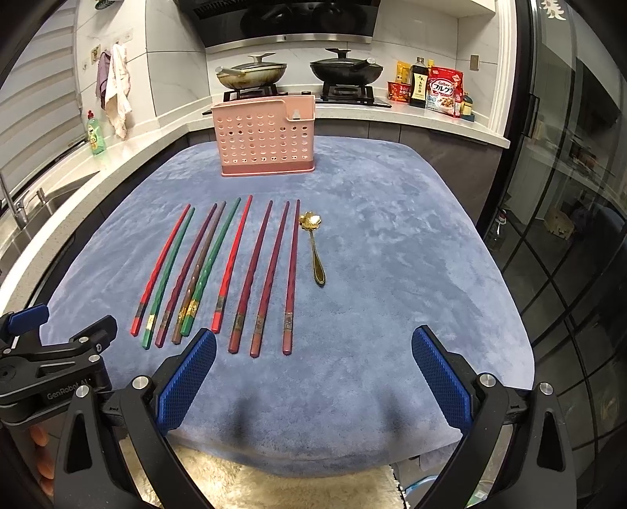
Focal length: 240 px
Looking at the surface at [279, 138] and the surface at [211, 117], the one further back is the surface at [211, 117].
The picture puts the surface at [314, 118] at a depth of 38 centimeters.
The front-to-back separation from the surface at [290, 111] back to the surface at [197, 153] is 16 centimeters.
From the viewpoint of this photo, the surface at [439, 414] is 15 centimeters away.
